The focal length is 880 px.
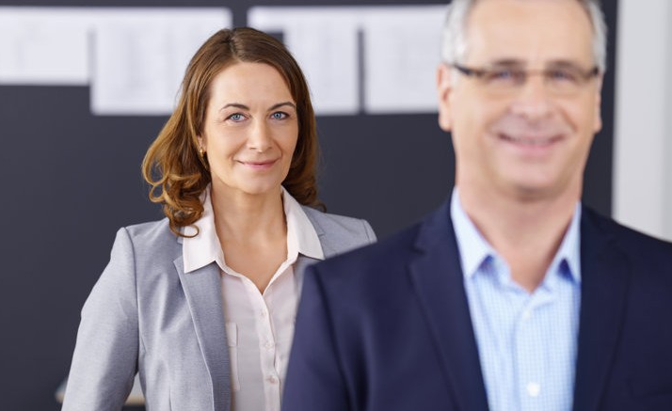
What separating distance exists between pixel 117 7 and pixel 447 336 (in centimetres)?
288

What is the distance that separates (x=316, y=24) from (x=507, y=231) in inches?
106

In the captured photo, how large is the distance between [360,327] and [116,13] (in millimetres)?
2825

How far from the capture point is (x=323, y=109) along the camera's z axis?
144 inches

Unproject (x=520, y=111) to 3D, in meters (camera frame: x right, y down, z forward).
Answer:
(0.20, -0.10, 0.96)

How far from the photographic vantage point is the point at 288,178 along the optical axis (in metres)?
2.15

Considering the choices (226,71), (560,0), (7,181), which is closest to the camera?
(560,0)

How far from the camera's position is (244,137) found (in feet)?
6.11

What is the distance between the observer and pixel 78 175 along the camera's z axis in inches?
140

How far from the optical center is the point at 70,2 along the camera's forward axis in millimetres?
3521

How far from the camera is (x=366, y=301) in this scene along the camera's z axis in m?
1.06

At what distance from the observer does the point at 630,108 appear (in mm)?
3691

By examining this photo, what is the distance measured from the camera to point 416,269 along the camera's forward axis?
1.08 m

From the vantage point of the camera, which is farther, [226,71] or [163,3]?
[163,3]

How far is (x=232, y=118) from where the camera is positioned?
1.89 metres

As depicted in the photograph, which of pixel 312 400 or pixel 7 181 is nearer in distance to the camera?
pixel 312 400

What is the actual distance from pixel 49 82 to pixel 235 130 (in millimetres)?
1947

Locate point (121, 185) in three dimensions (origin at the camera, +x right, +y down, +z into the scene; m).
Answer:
(-0.87, -0.08, 3.57)

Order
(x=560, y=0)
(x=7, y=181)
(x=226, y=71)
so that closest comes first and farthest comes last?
(x=560, y=0) → (x=226, y=71) → (x=7, y=181)

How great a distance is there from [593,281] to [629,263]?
0.06 metres

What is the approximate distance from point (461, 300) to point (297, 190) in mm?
1153

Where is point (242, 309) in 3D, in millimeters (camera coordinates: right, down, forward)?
(-198, 221, 1859)
